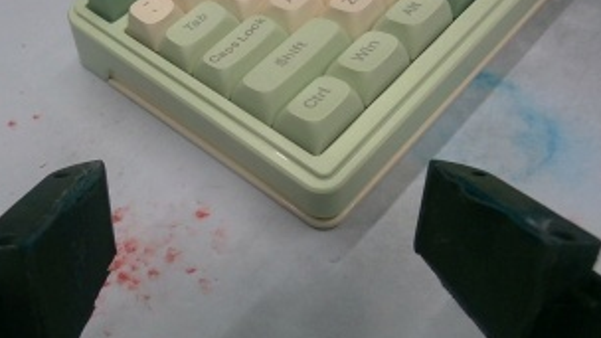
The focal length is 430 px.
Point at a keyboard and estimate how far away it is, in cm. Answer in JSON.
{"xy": [303, 72], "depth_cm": 13.3}
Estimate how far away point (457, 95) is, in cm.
14.9
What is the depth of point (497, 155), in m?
0.137
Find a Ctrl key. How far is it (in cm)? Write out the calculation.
Pixel: (317, 115)
Endpoints: (292, 141), (348, 85)
Size in the image = √((348 − 292)² + (141 − 85)²) = 79 px
Physical size ≈ 2.3 cm
Depth = focal length × physical size ÷ size in the image = 430 × 2.3 ÷ 79 = 12.5 cm
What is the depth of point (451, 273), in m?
0.093
